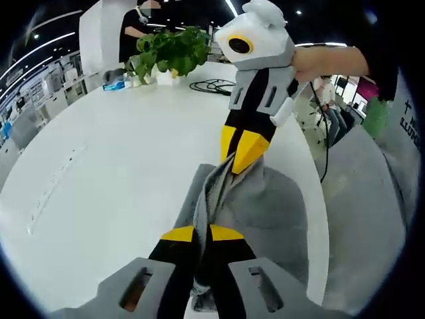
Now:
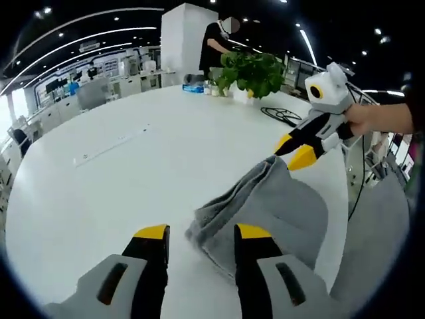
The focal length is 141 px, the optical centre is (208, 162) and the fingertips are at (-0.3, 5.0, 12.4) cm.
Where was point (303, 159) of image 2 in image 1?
[252, 151]
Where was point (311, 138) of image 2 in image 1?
[252, 118]
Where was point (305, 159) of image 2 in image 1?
[254, 150]
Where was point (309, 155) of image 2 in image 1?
[258, 144]
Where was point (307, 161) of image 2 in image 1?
[258, 151]
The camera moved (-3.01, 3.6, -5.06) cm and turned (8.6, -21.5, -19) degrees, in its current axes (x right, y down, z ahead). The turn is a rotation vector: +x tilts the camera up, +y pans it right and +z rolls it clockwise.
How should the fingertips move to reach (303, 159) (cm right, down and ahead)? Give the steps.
In image 1: (252, 151)
Lens distortion: significant, but it mostly cancels in the depth
Corrected for the turn = (252, 151) rotated by (-8.6, 21.5, 19) degrees = (319, 201)
Parallax in y = 201 − 159 = 42 px
Pixels from centre = 201 − 162 = 39 px
Depth = (focal length × move down − pixels from centre × move ahead) ÷ parallax = (141 × 3.6 − 39 × (-5.06)) ÷ 42 = (507.6 − (-197.34)) ÷ 42 = 704.94 ÷ 42 = 16.8 cm
Right of the camera ≈ 13.7 cm
Down from the camera ≈ -0.5 cm
From the fingertips = (right, down, depth) − fingertips = (13.7, -0.5, 16.8) − (-0.3, 5.0, 12.4) = (14.0, -5.5, 4.4) cm
Between the fingers? no
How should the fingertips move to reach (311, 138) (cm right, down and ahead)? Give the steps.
In image 1: (252, 118)
Lens distortion: too large to triangulate
Depth ≈ 17.9 cm
Right of the camera ≈ 16.5 cm
Down from the camera ≈ -3.8 cm
From the fingertips = (right, down, depth) − fingertips = (16.5, -3.8, 17.9) − (-0.3, 5.0, 12.4) = (16.8, -8.8, 5.5) cm
Between the fingers? no
